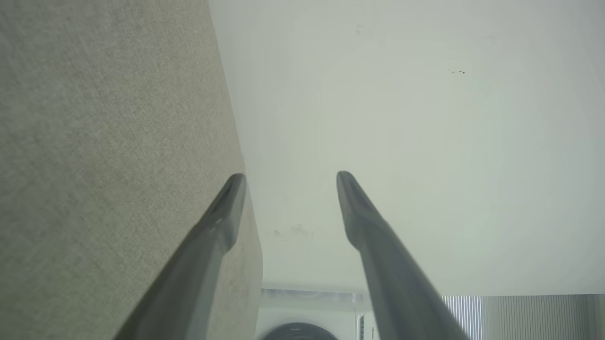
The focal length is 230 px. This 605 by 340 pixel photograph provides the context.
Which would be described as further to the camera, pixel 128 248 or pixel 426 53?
pixel 426 53

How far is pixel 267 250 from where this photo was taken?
99.5cm

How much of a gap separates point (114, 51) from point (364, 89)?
21.15 inches

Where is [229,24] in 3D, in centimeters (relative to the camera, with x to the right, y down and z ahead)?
(-16.5, -31.3, 51.9)

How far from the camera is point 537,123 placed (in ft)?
1.969

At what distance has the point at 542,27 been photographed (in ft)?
1.550

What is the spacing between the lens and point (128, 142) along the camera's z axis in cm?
15.5

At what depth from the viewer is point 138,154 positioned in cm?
16.4

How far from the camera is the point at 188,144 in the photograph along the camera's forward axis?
0.741ft

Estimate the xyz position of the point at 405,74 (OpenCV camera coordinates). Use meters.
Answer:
(0.254, -0.214, 0.559)

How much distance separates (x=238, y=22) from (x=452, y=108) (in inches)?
22.46

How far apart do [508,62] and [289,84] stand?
0.525m

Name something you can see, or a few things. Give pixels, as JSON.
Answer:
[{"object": "tiny marking", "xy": [373, 330]}, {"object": "white appliance", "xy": [311, 314]}]

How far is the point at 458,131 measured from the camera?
2.089ft

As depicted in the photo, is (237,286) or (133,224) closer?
(133,224)

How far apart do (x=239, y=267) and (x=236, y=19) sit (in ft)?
1.689

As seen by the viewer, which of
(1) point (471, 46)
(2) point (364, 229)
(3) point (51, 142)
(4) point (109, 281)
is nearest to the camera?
(2) point (364, 229)

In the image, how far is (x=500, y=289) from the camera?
0.925 m
